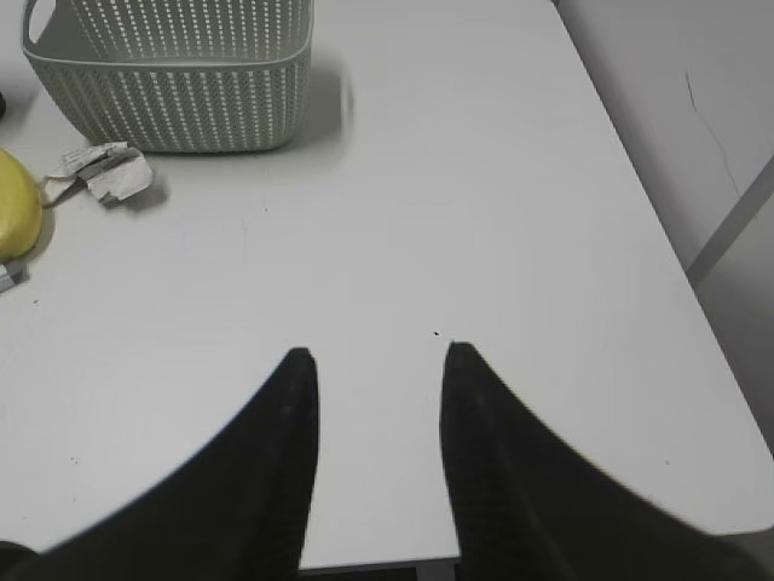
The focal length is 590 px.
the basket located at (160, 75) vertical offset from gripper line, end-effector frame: Up: 2.3 cm.
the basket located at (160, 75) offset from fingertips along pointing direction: 34.2 cm.
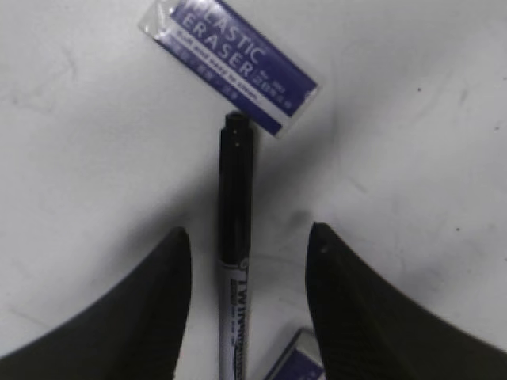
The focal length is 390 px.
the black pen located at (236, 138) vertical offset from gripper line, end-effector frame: Up: 3.5 cm.
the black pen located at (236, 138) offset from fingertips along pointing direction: 1.0 cm.
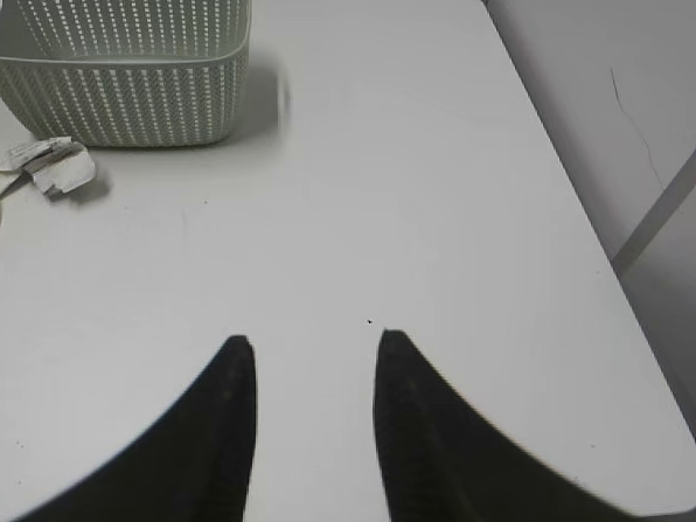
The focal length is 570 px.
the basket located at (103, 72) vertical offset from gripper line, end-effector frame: Up: 2.3 cm.
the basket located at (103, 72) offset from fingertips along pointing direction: 34.1 cm.
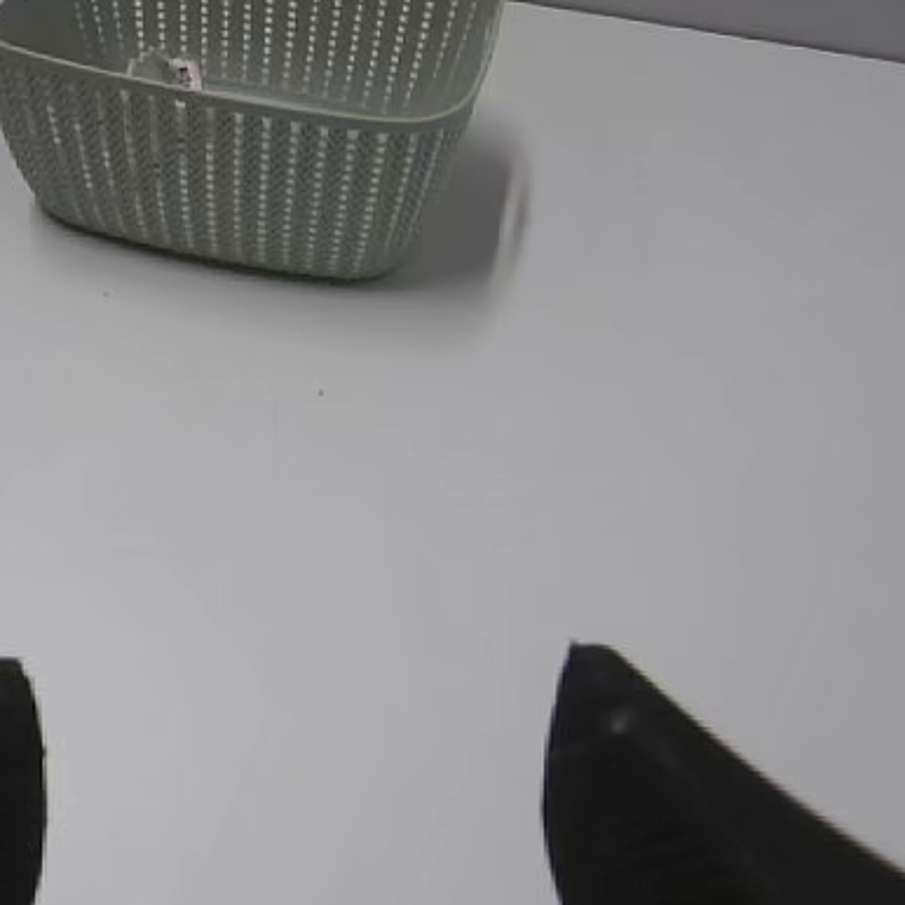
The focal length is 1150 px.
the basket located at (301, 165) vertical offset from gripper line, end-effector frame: Up: 0.7 cm.
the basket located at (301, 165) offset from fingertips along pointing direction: 36.3 cm.
